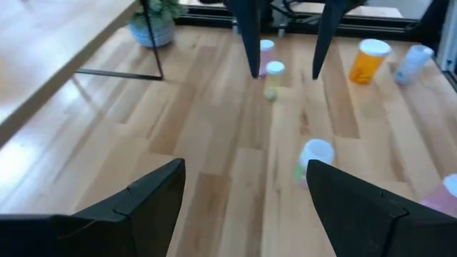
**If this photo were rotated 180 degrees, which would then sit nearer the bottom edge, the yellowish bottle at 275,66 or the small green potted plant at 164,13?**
the small green potted plant

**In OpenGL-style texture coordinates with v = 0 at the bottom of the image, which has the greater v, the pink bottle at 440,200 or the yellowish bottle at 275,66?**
the yellowish bottle

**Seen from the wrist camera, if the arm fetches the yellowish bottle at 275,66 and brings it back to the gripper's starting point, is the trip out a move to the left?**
no

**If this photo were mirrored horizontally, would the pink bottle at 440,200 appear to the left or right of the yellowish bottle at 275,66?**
left

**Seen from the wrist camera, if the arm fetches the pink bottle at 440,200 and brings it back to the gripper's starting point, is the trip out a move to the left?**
no

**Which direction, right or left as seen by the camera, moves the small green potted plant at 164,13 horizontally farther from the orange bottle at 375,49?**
left

